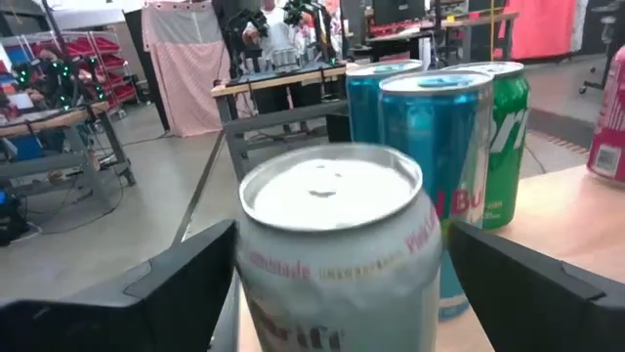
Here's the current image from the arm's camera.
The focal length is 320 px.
- To make the blue-and-silver Red Bull can at pixel [435, 102] as far from the camera as the green Sprite can at pixel [509, 123], which way would the blue-and-silver Red Bull can at pixel [435, 102] need to move, away from the camera or toward the camera?
- Away from the camera
- If a marble started at the blue-and-silver Red Bull can at pixel [435, 102] and rolled straight toward the left edge of the photo, would it cross the photo's centre line?
- Yes
- If the red Coca-Cola can at pixel [606, 160] were slid right in the camera's view with the gripper held still, would the two get closer?
- No
- Measuring distance in pixels from the image's bottom edge, which of the red Coca-Cola can at pixel [606, 160] or the white can at pixel [342, 245] is closer?
- The white can
- A mislabeled point sits on the red Coca-Cola can at pixel [606, 160] although it was supposed to mark the green Sprite can at pixel [509, 123]. Is the mistake an offset to the right or left?
- Right
- Moving at the same steady speed straight from the camera, which could the gripper reach last, the white can at pixel [342, 245] or the green Sprite can at pixel [509, 123]?
- The green Sprite can
